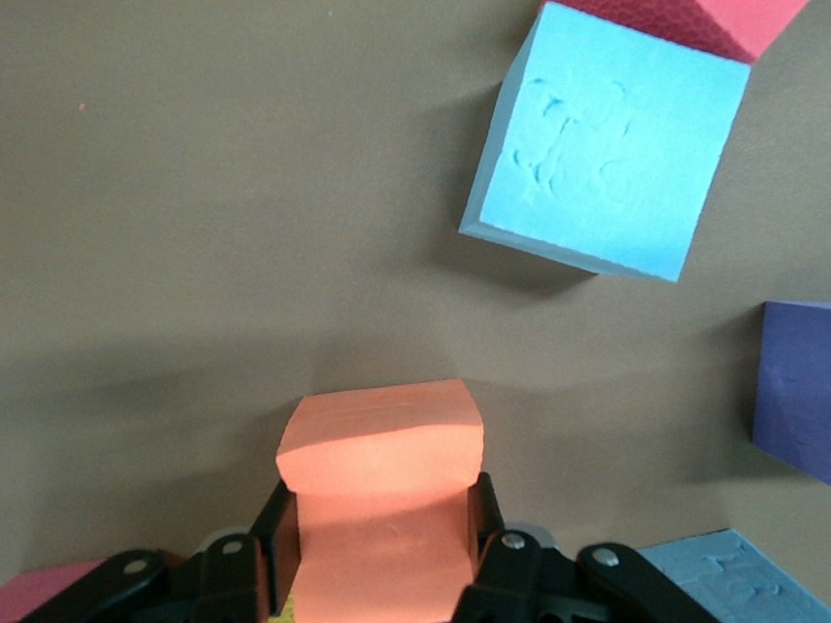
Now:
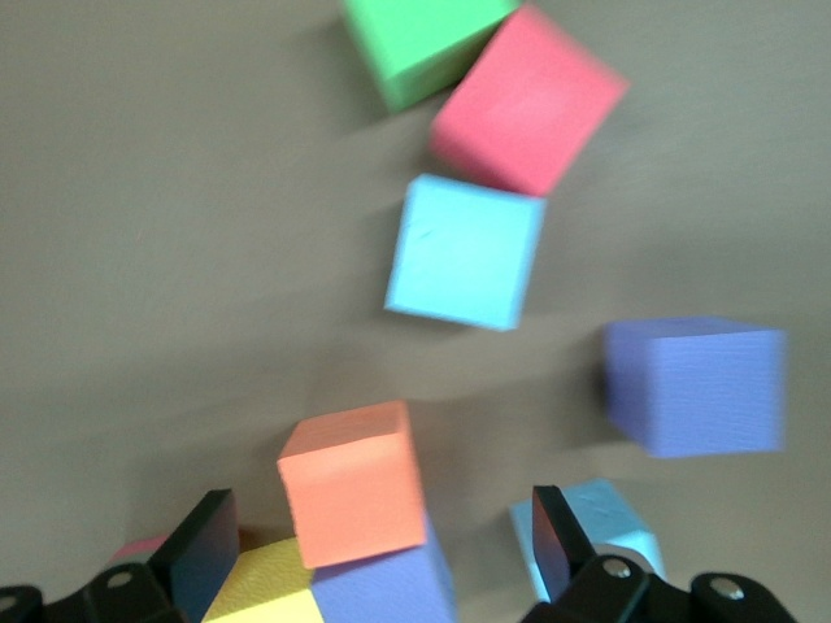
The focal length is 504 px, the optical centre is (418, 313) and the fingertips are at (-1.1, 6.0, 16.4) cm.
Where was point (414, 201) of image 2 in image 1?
[542, 40]
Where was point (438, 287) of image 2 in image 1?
[561, 198]
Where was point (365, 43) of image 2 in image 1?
out of view
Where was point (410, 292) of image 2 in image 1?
[515, 201]
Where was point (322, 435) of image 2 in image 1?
[346, 418]
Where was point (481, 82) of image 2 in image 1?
out of view
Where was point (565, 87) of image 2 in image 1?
out of view
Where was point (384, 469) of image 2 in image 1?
[448, 475]
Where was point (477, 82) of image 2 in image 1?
out of view
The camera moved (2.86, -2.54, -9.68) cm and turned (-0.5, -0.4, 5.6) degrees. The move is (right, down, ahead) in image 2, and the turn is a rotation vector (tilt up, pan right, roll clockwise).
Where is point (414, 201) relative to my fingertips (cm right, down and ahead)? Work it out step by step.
In image 1: (542, 40)
Lens distortion: small
With the camera's turn undone = (542, 40) rotated by (0.5, 0.4, -5.6) degrees = (519, 23)
Disparity in y = 23 − 201 = -178 px
Pixels from centre = 23 − 313 = -290 px
Depth = (focal length × move down − pixels from centre × move ahead) / disparity = (504 × (-2.54) − (-290) × (-9.68)) / (-178) = (-1280.16 − 2807.2) / (-178) = -4087.36 / (-178) = 23.0 cm
Right of the camera = (x − centre x) × depth / focal length = (414 − 418) × 23.0 / 504 = -0.2 cm
Down from the camera = (y − centre y) × depth / focal length = (201 − 313) × 23.0 / 504 = -5.1 cm
From the fingertips = (right, down, depth) − fingertips = (-0.2, -5.1, 23.0) − (-1.1, 6.0, 16.4) = (0.9, -11.1, 6.6) cm
Between the fingers? no
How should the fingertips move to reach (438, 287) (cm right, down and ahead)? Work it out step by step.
In image 1: (561, 198)
Lens distortion: small
With the camera's turn undone = (561, 198) rotated by (0.5, 0.4, -5.6) degrees = (553, 179)
Disparity in x = 553 − 438 = 115 px
Pixels from centre = 553 − 418 = 135 px
Depth = (focal length × move right − pixels from centre × move ahead) / disparity = (504 × 2.86 − 135 × (-9.68)) / 115 = (1441.44 − (-1306.8)) / 115 = 2748.24 / 115 = 23.9 cm
Right of the camera = (x − centre x) × depth / focal length = (438 − 418) × 23.9 / 504 = 0.9 cm
Down from the camera = (y − centre y) × depth / focal length = (287 − 313) × 23.9 / 504 = -1.2 cm
From the fingertips = (right, down, depth) − fingertips = (0.9, -1.2, 23.9) − (-1.1, 6.0, 16.4) = (2.0, -7.2, 7.5) cm
Between the fingers? no
